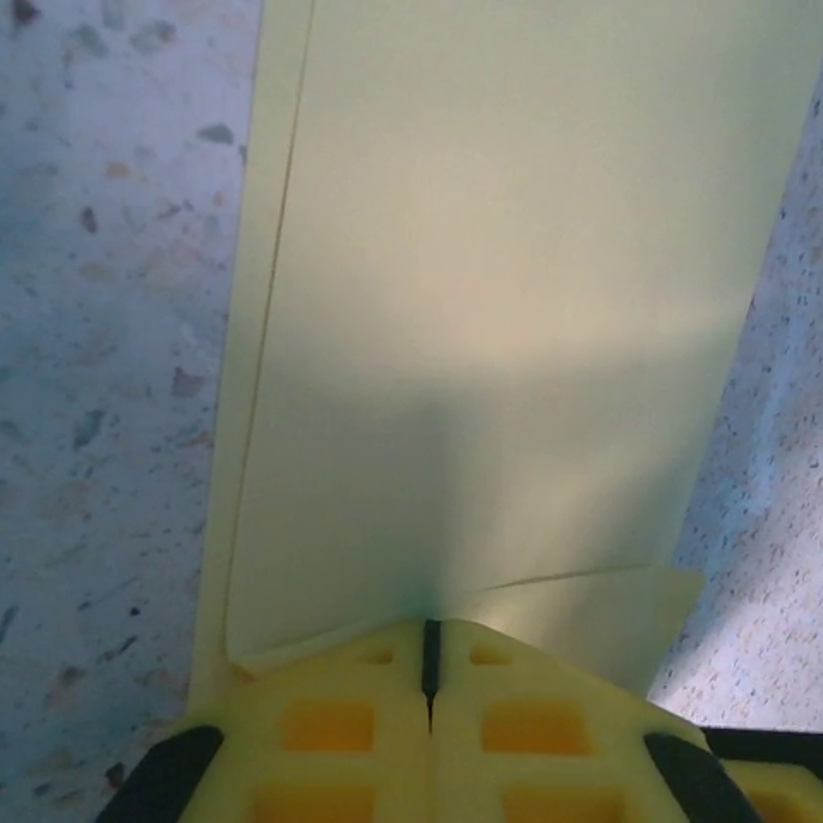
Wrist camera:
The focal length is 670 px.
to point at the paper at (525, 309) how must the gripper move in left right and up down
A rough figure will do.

1 centimetre to the right, 5 centimetres up

